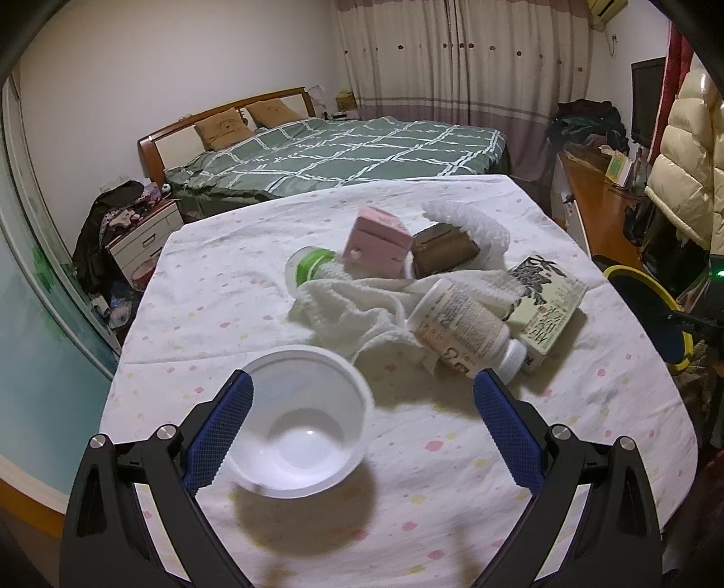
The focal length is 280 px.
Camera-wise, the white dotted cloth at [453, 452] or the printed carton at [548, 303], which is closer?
The white dotted cloth is closer to the camera.
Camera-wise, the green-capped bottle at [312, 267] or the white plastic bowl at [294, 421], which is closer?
The white plastic bowl is closer to the camera.
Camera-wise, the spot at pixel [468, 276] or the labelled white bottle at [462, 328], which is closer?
The labelled white bottle at [462, 328] is closer to the camera.
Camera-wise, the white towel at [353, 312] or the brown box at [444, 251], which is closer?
The white towel is closer to the camera.
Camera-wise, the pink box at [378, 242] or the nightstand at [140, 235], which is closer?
The pink box is closer to the camera.
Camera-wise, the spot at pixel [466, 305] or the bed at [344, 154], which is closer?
The spot at pixel [466, 305] is closer to the camera.
